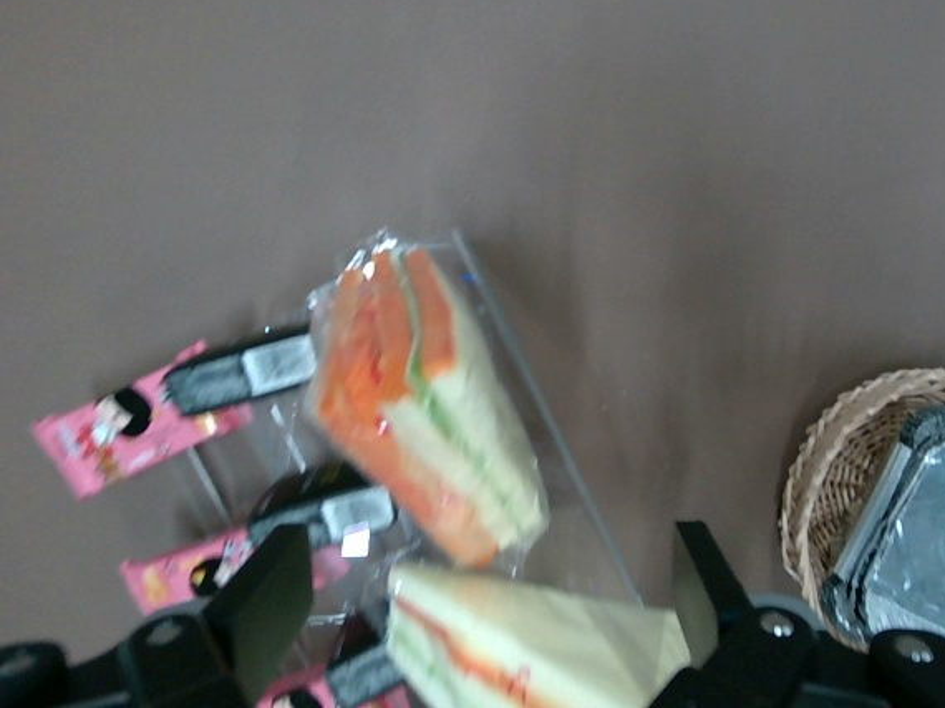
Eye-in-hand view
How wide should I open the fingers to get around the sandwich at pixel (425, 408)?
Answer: roughly 5.7 centimetres
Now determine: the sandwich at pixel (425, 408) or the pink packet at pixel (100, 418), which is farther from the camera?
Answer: Probably the pink packet.
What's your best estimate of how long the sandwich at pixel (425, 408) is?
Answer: Approximately 15.0 centimetres.
